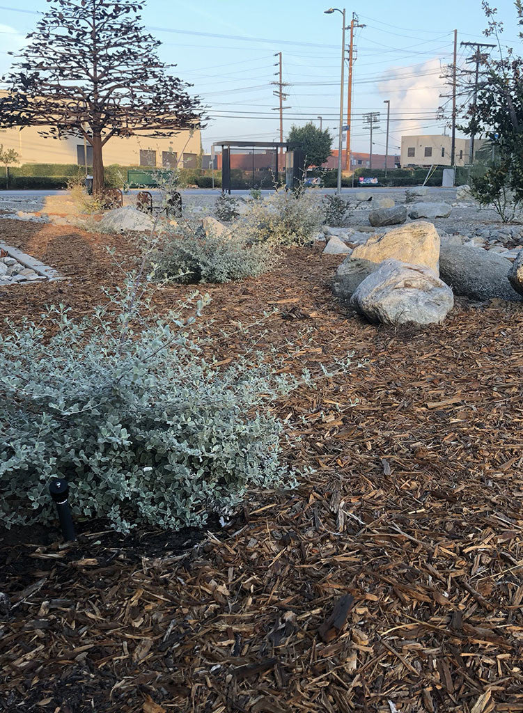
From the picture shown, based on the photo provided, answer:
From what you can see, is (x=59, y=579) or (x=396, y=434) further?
(x=396, y=434)

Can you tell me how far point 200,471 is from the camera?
8.18 feet

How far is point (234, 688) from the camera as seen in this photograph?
1.83 meters

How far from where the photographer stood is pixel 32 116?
20.9 metres

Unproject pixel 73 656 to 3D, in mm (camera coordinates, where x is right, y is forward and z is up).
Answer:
(-563, 1944, -900)

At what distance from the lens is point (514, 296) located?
602 centimetres

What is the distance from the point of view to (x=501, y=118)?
10953 mm

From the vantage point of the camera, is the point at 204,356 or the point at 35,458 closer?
the point at 35,458

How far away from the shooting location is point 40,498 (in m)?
2.49

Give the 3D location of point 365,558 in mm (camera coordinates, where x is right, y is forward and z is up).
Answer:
(382, 2373, -740)

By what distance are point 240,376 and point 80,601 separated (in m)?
2.21

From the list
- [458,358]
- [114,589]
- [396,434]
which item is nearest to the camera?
[114,589]

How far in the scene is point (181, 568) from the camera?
2.33 m

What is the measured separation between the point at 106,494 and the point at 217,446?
483 mm

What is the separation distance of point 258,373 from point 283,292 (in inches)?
127

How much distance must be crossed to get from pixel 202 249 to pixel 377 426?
14.5 ft

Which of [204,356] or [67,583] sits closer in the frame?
[67,583]

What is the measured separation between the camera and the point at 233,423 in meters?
2.78

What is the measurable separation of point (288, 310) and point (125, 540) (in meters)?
3.66

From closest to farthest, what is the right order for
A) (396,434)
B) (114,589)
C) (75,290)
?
(114,589) → (396,434) → (75,290)

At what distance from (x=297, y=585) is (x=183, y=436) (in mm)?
793

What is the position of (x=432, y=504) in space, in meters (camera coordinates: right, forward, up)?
(0.72, 2.74, -0.62)

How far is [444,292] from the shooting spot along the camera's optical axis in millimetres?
5516
